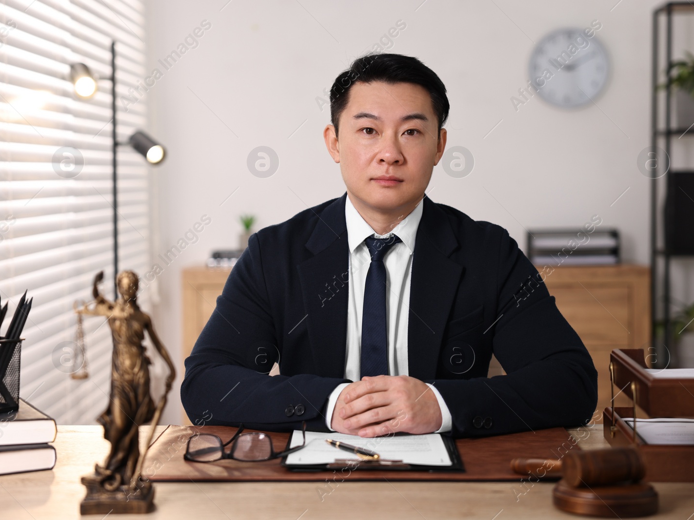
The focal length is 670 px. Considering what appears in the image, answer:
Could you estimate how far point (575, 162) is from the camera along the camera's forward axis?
381 centimetres

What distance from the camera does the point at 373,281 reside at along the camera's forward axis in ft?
5.61

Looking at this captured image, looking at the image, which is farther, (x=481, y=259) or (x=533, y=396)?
(x=481, y=259)

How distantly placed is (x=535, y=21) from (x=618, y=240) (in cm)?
132

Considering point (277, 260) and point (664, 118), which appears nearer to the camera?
point (277, 260)

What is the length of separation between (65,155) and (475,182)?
86.6 inches

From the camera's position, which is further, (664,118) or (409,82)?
(664,118)

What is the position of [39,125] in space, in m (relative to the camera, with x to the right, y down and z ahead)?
(-1.13, -0.49, 2.48)

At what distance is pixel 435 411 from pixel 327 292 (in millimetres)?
568

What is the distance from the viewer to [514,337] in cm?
165

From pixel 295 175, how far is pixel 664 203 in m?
2.08

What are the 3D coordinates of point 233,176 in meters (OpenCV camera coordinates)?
(-0.66, -0.49, 3.92)

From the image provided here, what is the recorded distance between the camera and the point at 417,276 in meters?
1.73

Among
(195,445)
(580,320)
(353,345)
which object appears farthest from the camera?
(580,320)

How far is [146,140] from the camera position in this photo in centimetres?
280

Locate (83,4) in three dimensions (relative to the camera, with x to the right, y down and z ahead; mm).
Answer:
(-1142, -1109, 2921)

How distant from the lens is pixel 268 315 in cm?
177

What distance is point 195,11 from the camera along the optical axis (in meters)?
3.84

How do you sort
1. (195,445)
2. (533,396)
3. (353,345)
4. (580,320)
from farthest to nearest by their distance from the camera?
(580,320) → (353,345) → (533,396) → (195,445)

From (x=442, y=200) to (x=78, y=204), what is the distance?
1977 mm

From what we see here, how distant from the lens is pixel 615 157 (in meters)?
3.80

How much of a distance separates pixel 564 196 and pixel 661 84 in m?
0.83

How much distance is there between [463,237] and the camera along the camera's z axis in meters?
1.83
